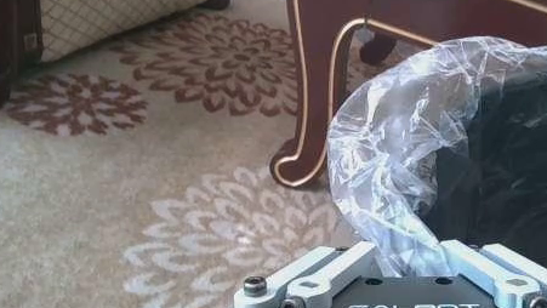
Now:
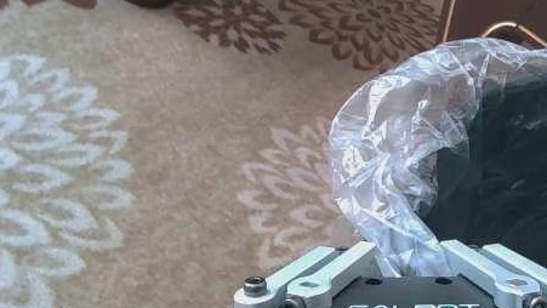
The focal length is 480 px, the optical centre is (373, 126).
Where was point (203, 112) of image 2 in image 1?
[63, 210]
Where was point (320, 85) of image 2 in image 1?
[198, 142]
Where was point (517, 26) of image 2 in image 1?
[365, 21]
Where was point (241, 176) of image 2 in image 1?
[126, 264]
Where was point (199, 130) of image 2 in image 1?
[63, 231]
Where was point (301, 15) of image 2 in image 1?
[161, 79]
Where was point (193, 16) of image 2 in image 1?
[32, 112]
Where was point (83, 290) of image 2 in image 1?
out of view
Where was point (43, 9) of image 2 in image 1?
out of view
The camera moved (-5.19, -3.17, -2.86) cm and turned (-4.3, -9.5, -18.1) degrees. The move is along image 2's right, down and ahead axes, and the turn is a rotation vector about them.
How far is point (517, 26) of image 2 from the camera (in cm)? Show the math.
Match in image 1: (365, 21)
Lens distortion: small
Corrected for the turn = (365, 21) rotated by (4.3, 9.5, 18.1) degrees = (485, -3)
Parallax in x = 485 - 517 = -32 px
Pixels from centre = 485 - 373 = 112 px
Depth = (focal length * move right - pixels from centre * move ahead) / parallax = (480 * (-5.19) - 112 * (-2.86)) / (-32) = (-2491.2 - (-320.32)) / (-32) = -2170.88 / (-32) = 67.8 cm
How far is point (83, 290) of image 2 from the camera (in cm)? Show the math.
Match in image 1: out of view, so can't triangulate
Estimated depth ≈ 46.6 cm
